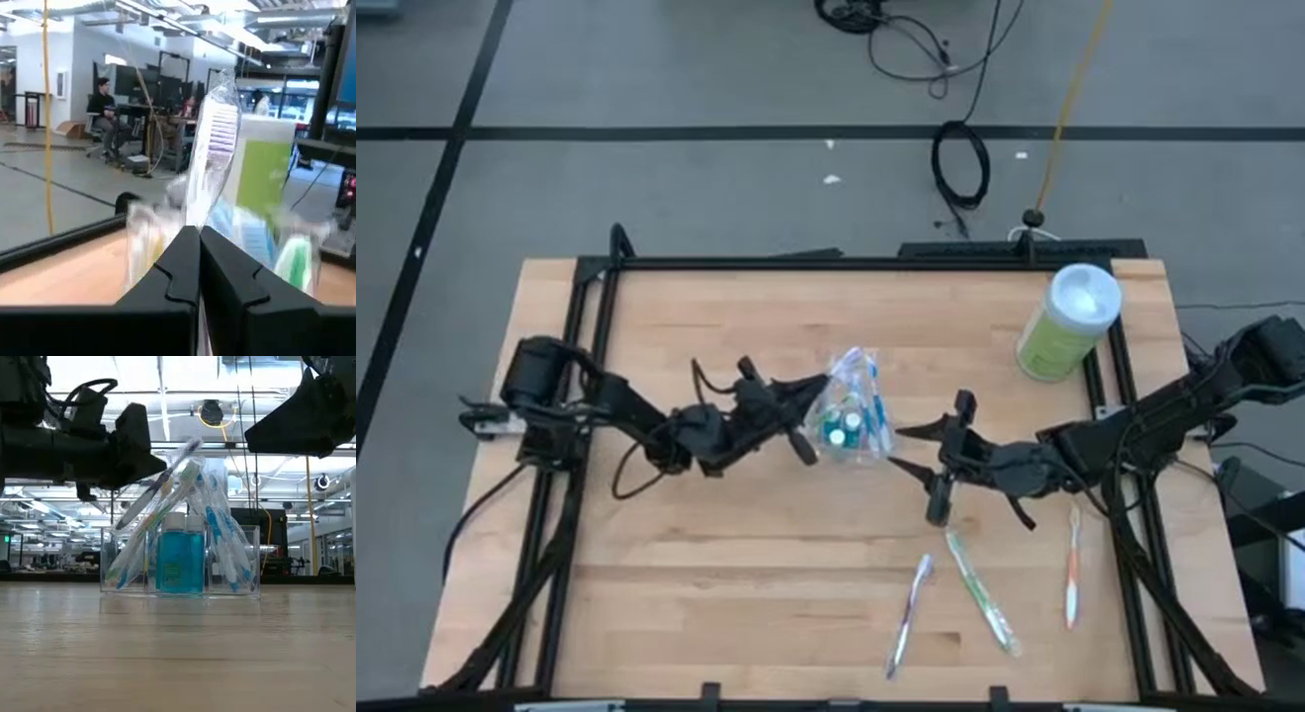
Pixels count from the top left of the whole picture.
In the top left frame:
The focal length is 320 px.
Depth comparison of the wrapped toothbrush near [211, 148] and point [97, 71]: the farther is point [97, 71].
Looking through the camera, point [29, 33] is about 4.9 metres away.
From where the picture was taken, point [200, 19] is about 4.9 metres away.
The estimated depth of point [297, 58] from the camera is 4.8 metres.
